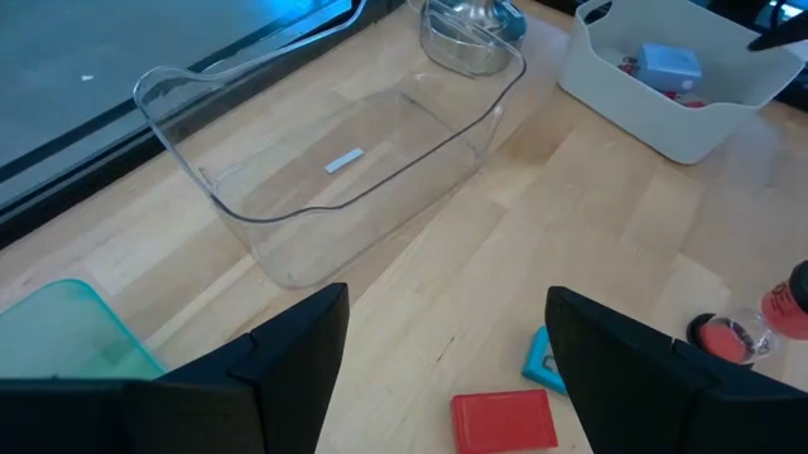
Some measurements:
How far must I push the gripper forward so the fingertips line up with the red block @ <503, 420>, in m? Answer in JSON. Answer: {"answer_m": 0.103}
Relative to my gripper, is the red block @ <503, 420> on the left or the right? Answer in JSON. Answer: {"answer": "right"}
